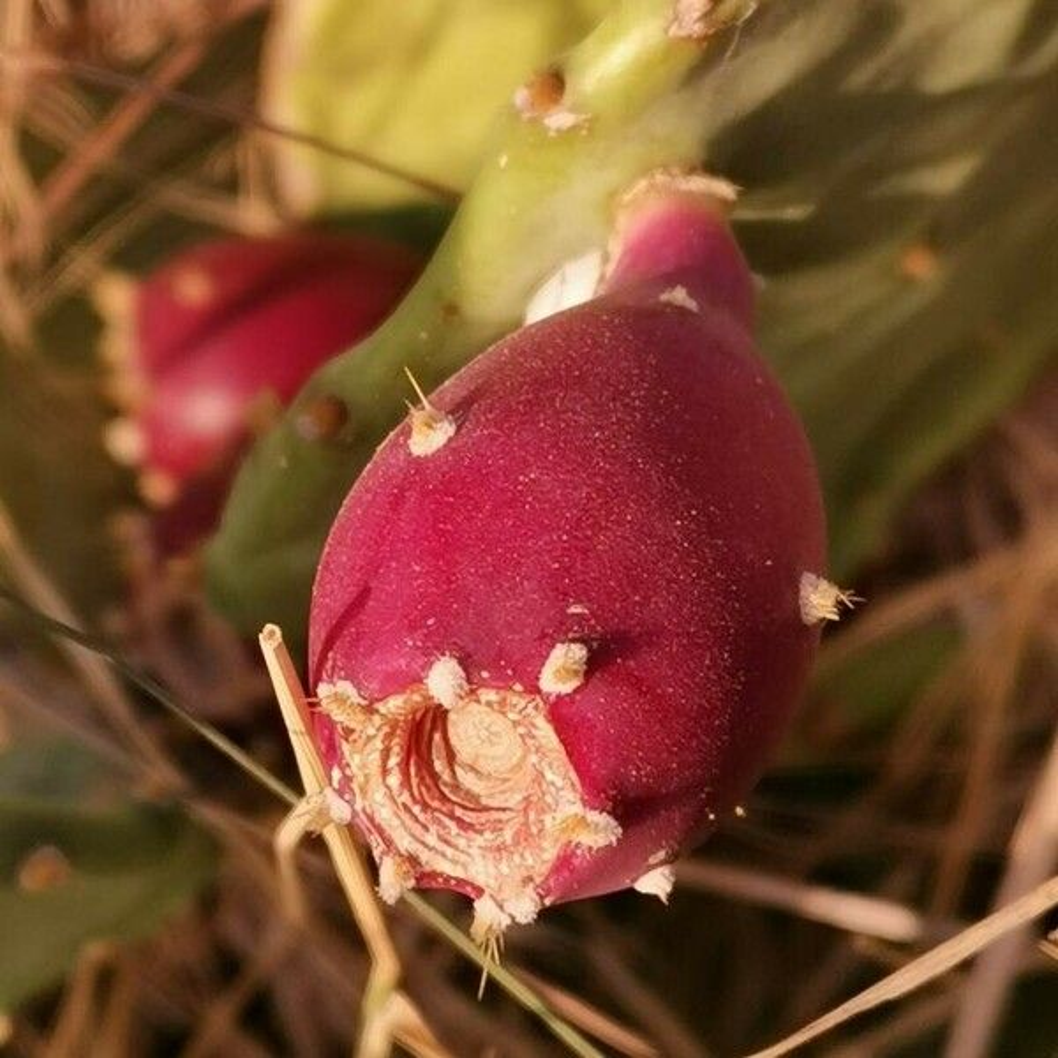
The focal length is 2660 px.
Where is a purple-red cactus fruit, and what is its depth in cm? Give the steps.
Position in the image: (575, 588)
Edges: (459, 889), (729, 191)
Apparent size = sqrt((729 - 459)^2 + (889 - 191)^2) = 748 px
Actual size ≈ 4.8 cm
Depth = focal length * actual size / apparent size = 2660 * 4.8 / 748 = 17.1 cm
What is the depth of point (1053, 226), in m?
0.233
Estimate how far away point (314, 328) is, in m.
0.251
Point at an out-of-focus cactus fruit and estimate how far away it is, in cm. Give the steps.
Position in the image: (231, 357)
Edges: (126, 462), (362, 237)
Apparent size = sqrt((362 - 126)^2 + (462 - 237)^2) = 326 px
Actual size ≈ 3.1 cm
Depth = focal length * actual size / apparent size = 2660 * 3.1 / 326 = 25.3 cm
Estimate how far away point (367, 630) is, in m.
0.169
